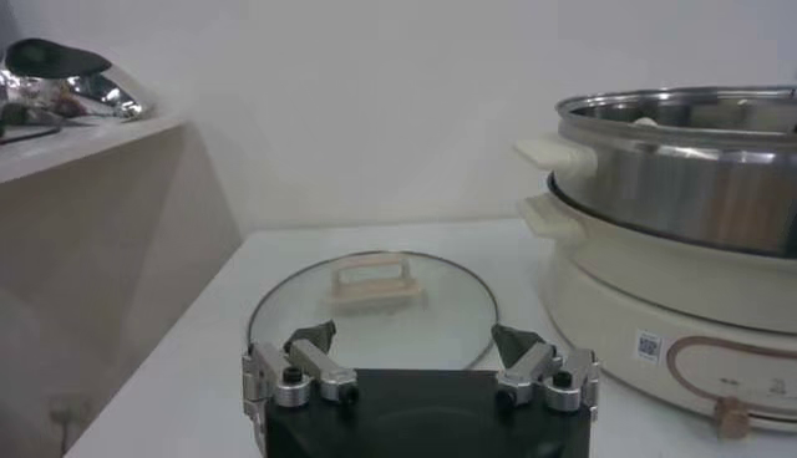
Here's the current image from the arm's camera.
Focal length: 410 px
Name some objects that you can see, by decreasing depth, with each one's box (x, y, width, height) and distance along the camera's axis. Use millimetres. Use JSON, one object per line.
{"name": "shiny metal kitchen utensil", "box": [0, 39, 153, 87], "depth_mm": 546}
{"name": "glass pot lid", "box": [248, 251, 250, 119], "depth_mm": 471}
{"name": "white electric cooker", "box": [518, 193, 279, 244], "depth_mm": 285}
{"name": "shiny metal kitchen utensil", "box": [518, 87, 279, 171], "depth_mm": 243}

